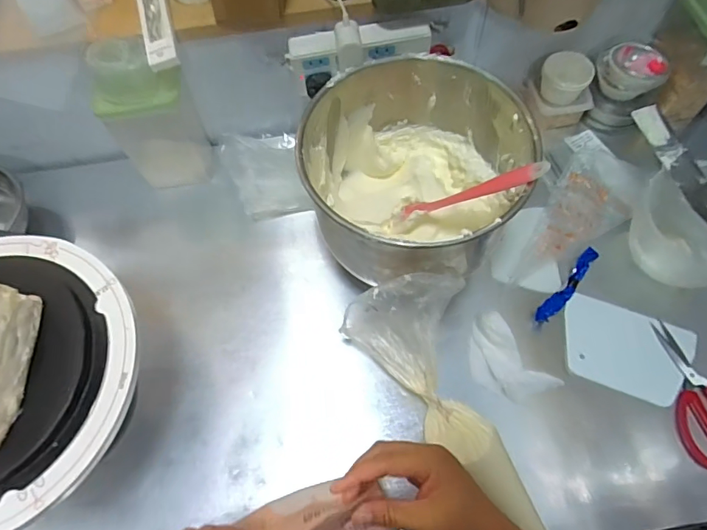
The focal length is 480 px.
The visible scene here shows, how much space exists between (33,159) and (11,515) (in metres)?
0.52

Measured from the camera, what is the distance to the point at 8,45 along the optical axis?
55.0 centimetres

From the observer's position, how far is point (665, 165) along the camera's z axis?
59.8 cm

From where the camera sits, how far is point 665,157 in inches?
23.79

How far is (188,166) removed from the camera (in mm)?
694

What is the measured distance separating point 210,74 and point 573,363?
586 millimetres

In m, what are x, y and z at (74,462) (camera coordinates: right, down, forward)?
(-0.238, 0.169, 0.412)

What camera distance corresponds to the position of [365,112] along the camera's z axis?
1.886 ft

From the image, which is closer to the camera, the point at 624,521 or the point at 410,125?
the point at 410,125

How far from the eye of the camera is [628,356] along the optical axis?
0.58 m

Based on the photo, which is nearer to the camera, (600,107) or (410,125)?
(410,125)

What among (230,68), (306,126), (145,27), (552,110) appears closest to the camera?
(306,126)

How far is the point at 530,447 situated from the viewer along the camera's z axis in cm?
146.5

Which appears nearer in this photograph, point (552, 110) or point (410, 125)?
point (410, 125)

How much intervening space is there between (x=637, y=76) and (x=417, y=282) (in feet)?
1.65

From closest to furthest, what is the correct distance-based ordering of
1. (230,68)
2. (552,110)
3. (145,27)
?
(145,27) → (230,68) → (552,110)

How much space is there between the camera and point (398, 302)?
1.584 ft

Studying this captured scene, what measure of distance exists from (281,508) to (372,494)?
0.356ft

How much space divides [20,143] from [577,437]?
140.8 centimetres

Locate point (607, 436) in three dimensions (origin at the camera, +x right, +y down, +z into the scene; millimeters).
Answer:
(654, 442, 1242)

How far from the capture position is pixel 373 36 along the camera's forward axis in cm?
59.2

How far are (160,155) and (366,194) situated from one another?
29.6 centimetres

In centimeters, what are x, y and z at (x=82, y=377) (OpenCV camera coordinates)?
(-24.2, 10.1, 43.1)
